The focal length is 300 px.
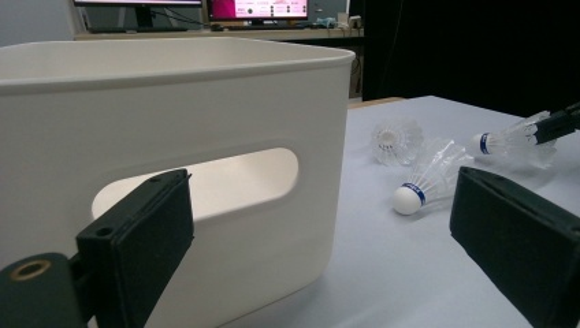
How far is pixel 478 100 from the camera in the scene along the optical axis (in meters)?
1.092

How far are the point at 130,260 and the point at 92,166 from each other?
0.193 feet

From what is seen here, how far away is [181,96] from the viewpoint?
0.352ft

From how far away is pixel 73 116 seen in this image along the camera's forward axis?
0.310 feet

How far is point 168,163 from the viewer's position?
0.115 metres

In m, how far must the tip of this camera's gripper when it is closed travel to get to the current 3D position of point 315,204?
0.055

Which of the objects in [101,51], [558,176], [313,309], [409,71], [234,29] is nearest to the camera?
[313,309]

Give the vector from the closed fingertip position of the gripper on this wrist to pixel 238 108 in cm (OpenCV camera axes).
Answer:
(-3.1, -3.0, 0.7)

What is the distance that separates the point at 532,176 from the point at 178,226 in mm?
401

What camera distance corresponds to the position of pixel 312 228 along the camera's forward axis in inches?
6.83

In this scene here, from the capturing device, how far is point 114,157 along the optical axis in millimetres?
105

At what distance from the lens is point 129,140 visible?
0.105 meters

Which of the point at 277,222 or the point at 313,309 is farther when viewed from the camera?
the point at 313,309

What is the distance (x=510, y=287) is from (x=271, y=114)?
9.9 centimetres

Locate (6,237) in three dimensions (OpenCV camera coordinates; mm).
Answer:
(-97, 25, 100)

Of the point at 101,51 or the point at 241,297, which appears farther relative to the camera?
the point at 101,51

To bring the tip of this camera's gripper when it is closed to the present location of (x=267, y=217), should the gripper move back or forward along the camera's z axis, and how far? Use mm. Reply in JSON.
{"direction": "forward", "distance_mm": 37}

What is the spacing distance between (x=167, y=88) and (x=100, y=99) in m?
0.021

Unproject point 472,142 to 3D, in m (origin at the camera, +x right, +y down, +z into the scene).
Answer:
(0.243, -0.028, 0.394)

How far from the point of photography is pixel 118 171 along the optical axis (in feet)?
0.351

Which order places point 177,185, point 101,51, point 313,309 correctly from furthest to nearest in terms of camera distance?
point 101,51 → point 313,309 → point 177,185

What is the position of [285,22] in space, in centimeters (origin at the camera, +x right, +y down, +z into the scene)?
(-3.2, -86.0, 179.7)

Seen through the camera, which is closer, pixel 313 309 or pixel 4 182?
pixel 4 182

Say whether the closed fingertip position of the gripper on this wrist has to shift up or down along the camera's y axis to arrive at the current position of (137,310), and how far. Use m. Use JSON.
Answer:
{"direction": "down", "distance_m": 0.024}

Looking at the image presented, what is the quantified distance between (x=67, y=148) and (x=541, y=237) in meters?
0.133

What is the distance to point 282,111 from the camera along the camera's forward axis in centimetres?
13.1

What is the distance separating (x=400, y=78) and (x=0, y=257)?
150.8 centimetres
